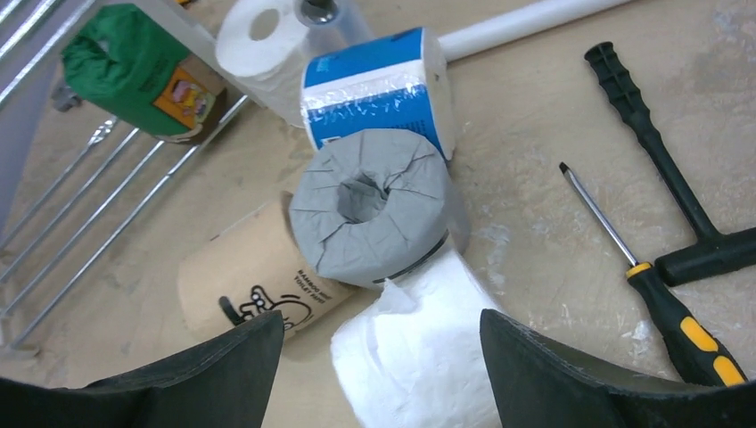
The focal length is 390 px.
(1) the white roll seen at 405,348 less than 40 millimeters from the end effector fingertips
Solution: no
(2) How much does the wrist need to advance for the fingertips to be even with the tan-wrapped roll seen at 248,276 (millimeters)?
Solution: 103 millimeters
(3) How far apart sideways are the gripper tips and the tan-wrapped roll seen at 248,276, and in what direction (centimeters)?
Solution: left: 9.9 centimeters
